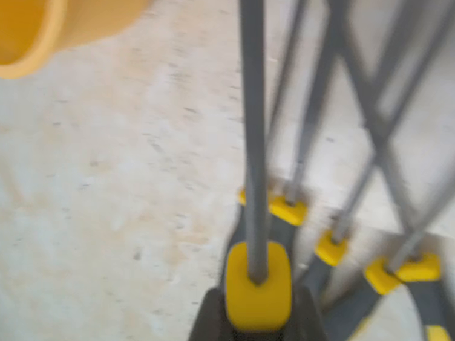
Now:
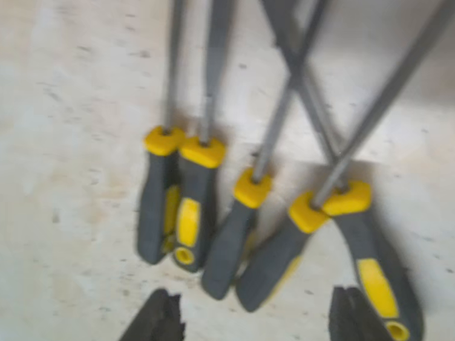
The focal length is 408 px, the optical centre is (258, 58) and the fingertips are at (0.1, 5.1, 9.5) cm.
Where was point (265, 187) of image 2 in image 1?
[342, 248]
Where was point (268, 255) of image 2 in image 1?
[340, 313]
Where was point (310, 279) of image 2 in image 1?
out of view
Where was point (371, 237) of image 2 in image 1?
[440, 306]
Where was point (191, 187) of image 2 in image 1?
[275, 241]
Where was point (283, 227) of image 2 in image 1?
[357, 287]
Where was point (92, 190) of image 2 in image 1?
[176, 234]
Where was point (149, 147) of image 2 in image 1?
[242, 203]
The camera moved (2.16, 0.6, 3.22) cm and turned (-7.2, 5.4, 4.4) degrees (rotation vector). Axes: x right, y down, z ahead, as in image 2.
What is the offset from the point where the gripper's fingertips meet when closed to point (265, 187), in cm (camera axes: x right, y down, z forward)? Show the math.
Match in image 1: (342, 248)
Lens distortion: small
Corrected for the turn = (342, 248) rotated by (7.2, -5.4, -4.4) degrees = (311, 181)
Disparity in x = 311 - 265 = 46 px
Pixels from centre = 311 - 258 = 53 px
Depth = (focal length * move right - pixels from centre * move ahead) / disparity = (408 * 2.16 - 53 * 3.22) / 46 = (881.28 - 170.66) / 46 = 710.62 / 46 = 15.4 cm
Right of the camera ~ 0.3 cm
Down from the camera ~ 4.5 cm
Offset = (right, down, depth) - fingertips = (0.3, 4.5, 15.4) - (0.1, 5.1, 9.5) = (0.2, -0.6, 5.9) cm
Between the fingers? no
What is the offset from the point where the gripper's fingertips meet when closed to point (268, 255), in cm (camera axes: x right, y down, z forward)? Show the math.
Match in image 1: (340, 313)
Lens distortion: small
Corrected for the turn = (340, 313) rotated by (7.2, -5.4, -4.4) degrees = (312, 238)
Disparity in x = 312 - 268 = 44 px
Pixels from centre = 312 - 258 = 54 px
Depth = (focal length * move right - pixels from centre * move ahead) / disparity = (408 * 2.16 - 54 * 3.22) / 44 = (881.28 - 173.88) / 44 = 707.4 / 44 = 16.1 cm
Right of the camera ~ 0.4 cm
Down from the camera ~ 7.2 cm
Offset = (right, down, depth) - fingertips = (0.4, 7.2, 16.1) - (0.1, 5.1, 9.5) = (0.3, 2.1, 6.6) cm
Between the fingers? no
